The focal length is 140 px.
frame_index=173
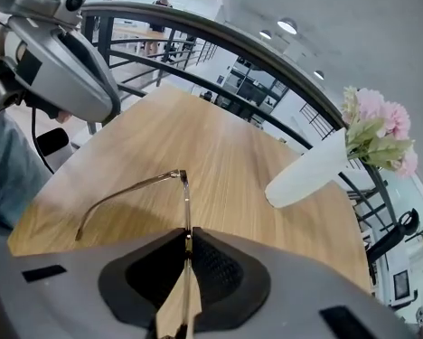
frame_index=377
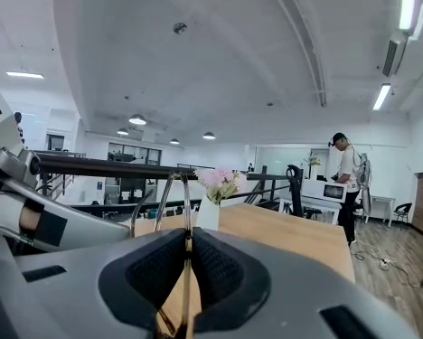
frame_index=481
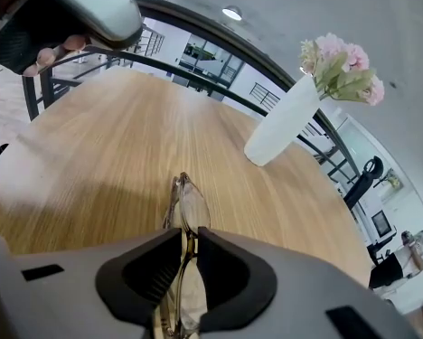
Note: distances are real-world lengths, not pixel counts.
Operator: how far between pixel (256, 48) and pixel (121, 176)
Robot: 25.9 inches
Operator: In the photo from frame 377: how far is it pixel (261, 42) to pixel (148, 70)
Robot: 100.5 inches
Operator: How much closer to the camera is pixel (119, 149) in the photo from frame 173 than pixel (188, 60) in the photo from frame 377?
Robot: 88.7 inches
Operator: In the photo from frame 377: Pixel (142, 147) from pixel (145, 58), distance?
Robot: 168.3 inches
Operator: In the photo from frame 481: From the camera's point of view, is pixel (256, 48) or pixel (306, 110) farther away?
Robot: Pixel (256, 48)
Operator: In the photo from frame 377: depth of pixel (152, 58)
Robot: 88.3 inches
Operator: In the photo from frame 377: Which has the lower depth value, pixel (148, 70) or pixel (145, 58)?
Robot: Pixel (145, 58)
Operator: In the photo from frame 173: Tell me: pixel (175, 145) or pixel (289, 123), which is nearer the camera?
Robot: Pixel (175, 145)
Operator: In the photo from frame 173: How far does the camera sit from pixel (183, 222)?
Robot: 7.3 inches
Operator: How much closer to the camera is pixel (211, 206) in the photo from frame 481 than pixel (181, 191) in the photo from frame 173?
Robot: 2.0 inches
